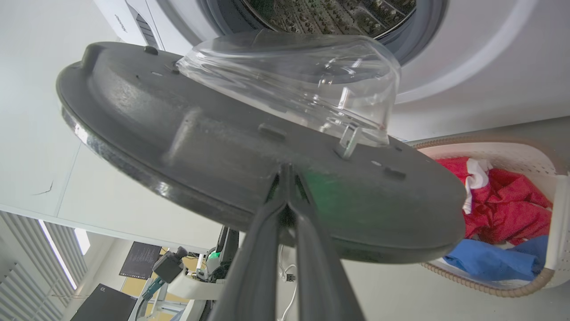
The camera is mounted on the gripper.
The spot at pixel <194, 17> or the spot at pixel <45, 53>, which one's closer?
spot at pixel <194, 17>

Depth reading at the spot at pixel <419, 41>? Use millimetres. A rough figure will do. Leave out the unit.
312

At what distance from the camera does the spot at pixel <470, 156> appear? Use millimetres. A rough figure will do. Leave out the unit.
416

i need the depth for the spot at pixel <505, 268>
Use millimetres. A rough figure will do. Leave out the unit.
285

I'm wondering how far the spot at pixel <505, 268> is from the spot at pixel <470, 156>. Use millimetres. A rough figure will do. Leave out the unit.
209

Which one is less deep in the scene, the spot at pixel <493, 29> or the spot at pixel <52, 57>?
spot at pixel <493, 29>

